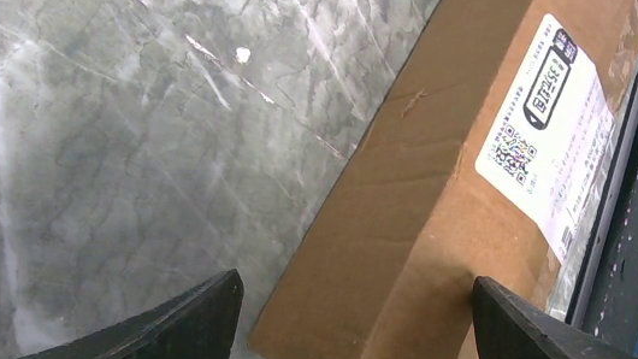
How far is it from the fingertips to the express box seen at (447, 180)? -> The distance separating the express box seen at (447, 180) from the fingertips is 4.4 centimetres.
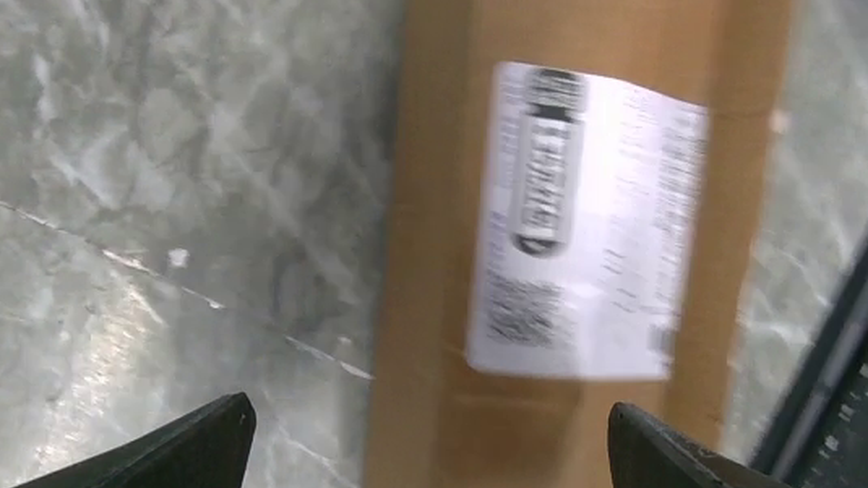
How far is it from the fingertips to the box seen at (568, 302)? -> The distance separating the box seen at (568, 302) from the fingertips is 4.7 centimetres.
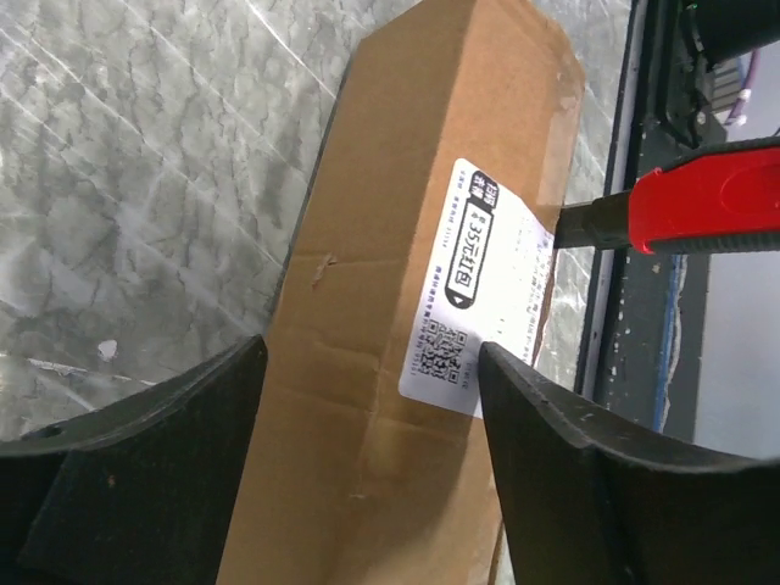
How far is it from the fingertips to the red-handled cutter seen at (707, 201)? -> The distance separating the red-handled cutter seen at (707, 201) from the fingertips is 11.2 centimetres.
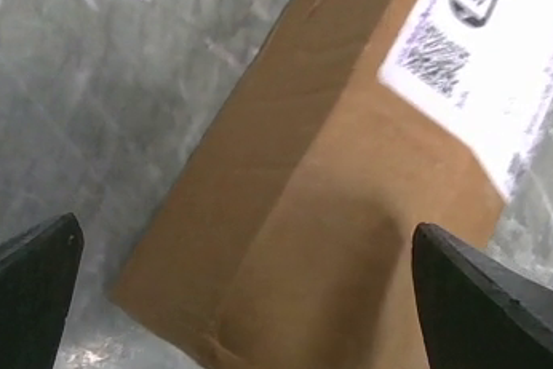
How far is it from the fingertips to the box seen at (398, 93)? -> The distance separating the box seen at (398, 93) from the fingertips is 5.5 centimetres.
